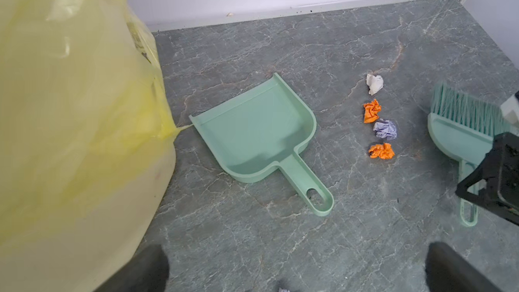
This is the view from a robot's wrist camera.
Along the tool axis, the mint-green dustpan sits beyond the tool tip by 258 mm.
Along the tool axis, the mint-green brush sits beyond the tool tip by 285 mm.
Along the tool axis, the yellow bag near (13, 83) sits beyond the tool tip by 31 mm.
In the gripper's frame, the yellow bag's up/down displacement from the approach line is 53 mm up.
Relative to the end effector, the yellow bag falls on the left.
Measured sideways from the fingers, the position of the mint-green dustpan is 38 mm left.
In the left-right direction, the mint-green brush is displaced from the claw by 270 mm right.
